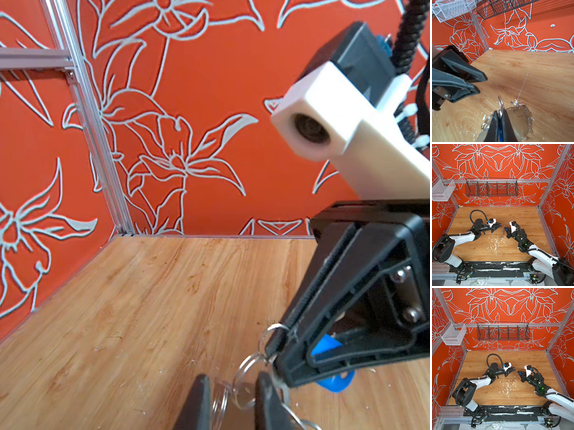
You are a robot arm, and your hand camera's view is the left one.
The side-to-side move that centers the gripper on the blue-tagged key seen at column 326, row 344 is 5 cm to the right.
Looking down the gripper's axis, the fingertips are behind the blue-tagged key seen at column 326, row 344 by 4 cm.
